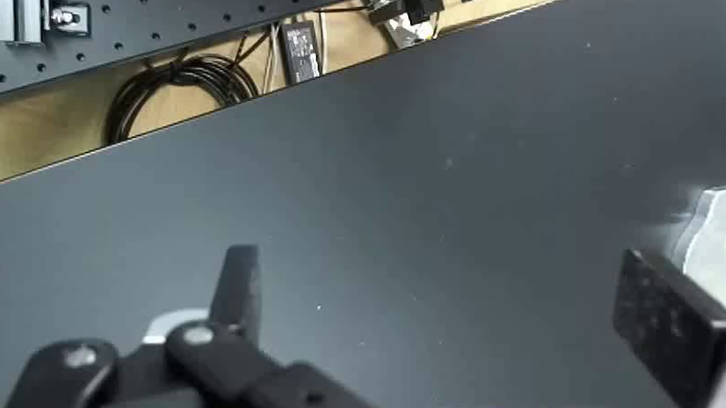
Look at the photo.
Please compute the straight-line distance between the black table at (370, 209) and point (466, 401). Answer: 9.3 in
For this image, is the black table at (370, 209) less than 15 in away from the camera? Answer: No
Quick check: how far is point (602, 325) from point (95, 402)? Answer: 29.1 in
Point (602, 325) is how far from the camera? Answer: 30.0 in
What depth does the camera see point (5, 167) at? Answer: 47.1 in
